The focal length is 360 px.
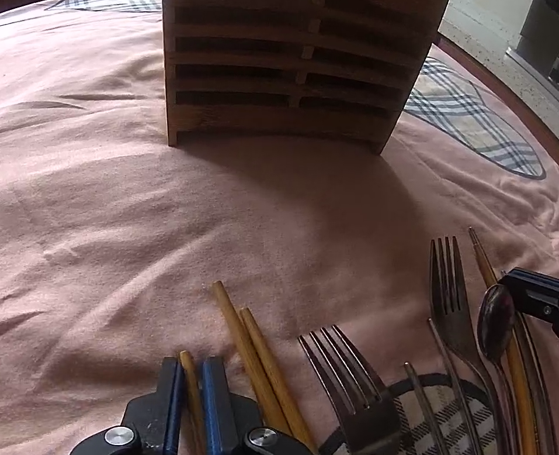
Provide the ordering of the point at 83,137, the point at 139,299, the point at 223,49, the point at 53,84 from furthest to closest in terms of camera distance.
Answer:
the point at 53,84
the point at 83,137
the point at 223,49
the point at 139,299

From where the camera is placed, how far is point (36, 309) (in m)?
0.111

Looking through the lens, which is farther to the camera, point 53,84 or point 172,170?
point 53,84

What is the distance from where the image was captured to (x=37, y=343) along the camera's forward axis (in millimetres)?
103

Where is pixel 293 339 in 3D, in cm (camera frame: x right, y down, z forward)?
(0.6, 4.2, 13.5)

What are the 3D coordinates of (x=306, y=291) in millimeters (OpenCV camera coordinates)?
(12, 26, 150)

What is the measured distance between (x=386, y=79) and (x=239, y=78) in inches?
3.38

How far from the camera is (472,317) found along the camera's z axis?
0.546 ft

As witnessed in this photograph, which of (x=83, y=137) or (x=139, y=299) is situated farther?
(x=83, y=137)

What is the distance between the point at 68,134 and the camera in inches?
7.03

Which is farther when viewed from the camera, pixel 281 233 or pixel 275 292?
pixel 281 233

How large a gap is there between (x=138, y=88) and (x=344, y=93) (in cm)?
13.5

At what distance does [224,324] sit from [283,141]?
0.122 m

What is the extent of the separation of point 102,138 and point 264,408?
0.532ft

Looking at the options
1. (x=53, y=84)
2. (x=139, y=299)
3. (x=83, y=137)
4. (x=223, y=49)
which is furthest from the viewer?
(x=53, y=84)

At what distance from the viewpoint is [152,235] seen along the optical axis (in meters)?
0.148

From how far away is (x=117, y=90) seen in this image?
0.707 ft

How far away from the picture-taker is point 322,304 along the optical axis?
0.148 metres

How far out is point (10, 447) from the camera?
3.01 inches

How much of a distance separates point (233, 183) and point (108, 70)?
0.146 m

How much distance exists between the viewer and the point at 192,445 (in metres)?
0.101

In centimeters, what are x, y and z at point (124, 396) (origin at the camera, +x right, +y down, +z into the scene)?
(-5.0, 5.7, 10.3)

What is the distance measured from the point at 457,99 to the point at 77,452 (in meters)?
0.424
